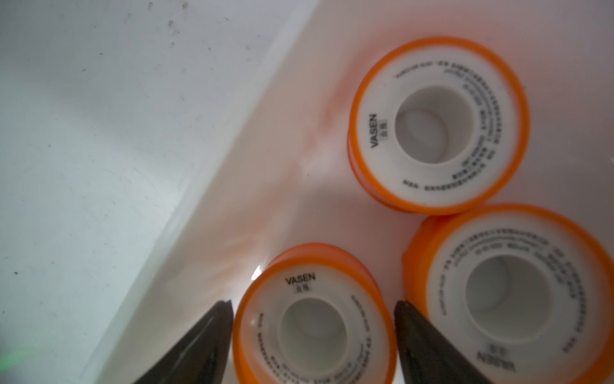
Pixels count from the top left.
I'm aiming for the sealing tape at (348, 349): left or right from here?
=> right
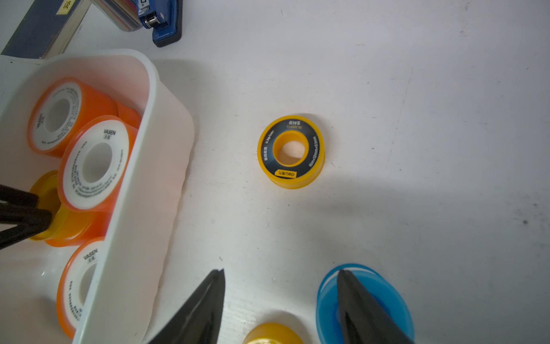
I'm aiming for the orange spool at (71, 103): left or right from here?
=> left
